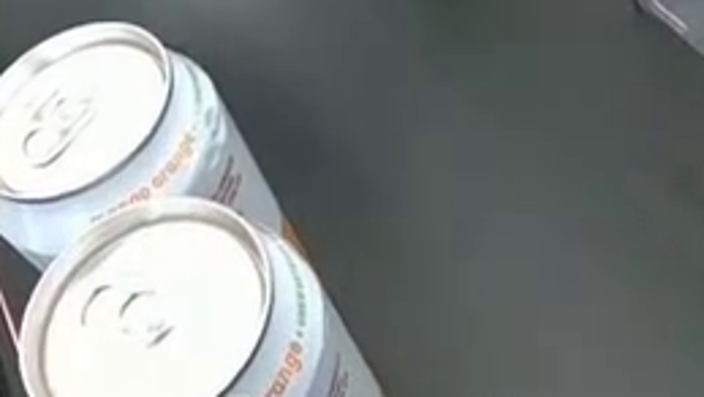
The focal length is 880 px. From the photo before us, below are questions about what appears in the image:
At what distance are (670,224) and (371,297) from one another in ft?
0.328

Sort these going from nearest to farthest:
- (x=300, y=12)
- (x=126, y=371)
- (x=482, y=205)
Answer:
1. (x=126, y=371)
2. (x=482, y=205)
3. (x=300, y=12)

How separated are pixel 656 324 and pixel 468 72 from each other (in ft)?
0.421

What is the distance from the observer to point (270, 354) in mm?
165

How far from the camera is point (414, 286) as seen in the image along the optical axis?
30.5cm

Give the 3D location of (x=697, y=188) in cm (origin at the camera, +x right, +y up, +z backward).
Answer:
(11.1, 0.2, -29.7)

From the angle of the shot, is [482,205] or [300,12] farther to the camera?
[300,12]

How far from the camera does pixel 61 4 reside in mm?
465

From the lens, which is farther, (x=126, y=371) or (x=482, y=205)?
(x=482, y=205)

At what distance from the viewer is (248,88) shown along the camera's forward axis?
0.386 metres

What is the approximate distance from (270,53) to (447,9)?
7.8 centimetres

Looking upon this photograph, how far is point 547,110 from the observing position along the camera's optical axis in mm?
333

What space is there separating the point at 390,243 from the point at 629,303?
3.30 inches

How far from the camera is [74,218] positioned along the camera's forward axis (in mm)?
201

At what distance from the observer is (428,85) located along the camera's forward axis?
14.07 inches

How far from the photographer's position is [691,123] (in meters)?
0.313

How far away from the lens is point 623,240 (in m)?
0.294

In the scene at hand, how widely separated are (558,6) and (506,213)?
9.8 centimetres

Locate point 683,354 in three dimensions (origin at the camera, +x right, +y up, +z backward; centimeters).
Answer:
(9.8, -4.7, -26.6)

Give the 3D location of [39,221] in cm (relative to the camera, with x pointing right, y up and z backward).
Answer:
(-7.4, -0.5, -20.3)

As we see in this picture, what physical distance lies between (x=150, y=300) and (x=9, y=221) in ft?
0.179

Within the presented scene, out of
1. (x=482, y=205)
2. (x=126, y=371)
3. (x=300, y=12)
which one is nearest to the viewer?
(x=126, y=371)
